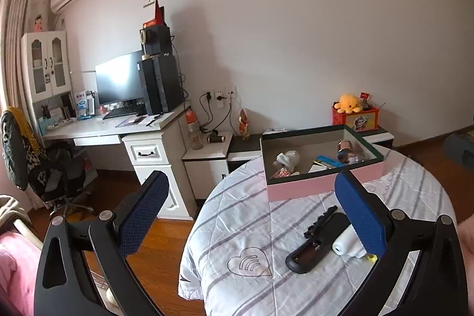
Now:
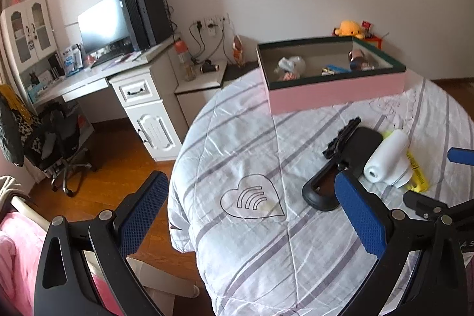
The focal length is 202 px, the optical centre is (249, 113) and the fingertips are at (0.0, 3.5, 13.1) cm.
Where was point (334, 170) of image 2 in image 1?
[310, 247]
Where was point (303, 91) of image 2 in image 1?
[294, 185]
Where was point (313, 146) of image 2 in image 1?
[297, 228]
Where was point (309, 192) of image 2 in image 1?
[290, 261]
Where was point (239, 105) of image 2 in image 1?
[243, 192]
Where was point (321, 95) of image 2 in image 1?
[309, 187]
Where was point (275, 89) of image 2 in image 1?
[272, 184]
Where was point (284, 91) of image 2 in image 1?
[279, 185]
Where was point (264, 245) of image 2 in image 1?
[256, 293]
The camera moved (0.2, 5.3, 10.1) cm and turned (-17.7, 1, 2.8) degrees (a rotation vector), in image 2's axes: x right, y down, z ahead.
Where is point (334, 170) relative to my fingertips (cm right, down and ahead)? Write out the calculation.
Match in image 1: (310, 247)
Lens distortion: too large to triangulate
Estimated depth ≈ 21.1 cm
Right of the camera ≈ 9.7 cm
Down from the camera ≈ 6.5 cm
From the fingertips = (right, down, depth) − fingertips = (9.7, 6.5, 21.1) − (0.0, 3.5, 13.1) = (9.7, 3.0, 8.0) cm
Would the fingertips close on that exact spot? no
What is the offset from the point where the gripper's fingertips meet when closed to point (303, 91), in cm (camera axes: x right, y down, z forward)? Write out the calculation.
Match in image 1: (294, 185)
Lens distortion: too large to triangulate
Estimated depth ≈ 31.3 cm
Right of the camera ≈ 8.6 cm
Down from the camera ≈ -3.6 cm
From the fingertips = (right, down, depth) − fingertips = (8.6, -3.6, 31.3) − (0.0, 3.5, 13.1) = (8.6, -7.1, 18.2) cm
Would the fingertips close on that exact spot? no
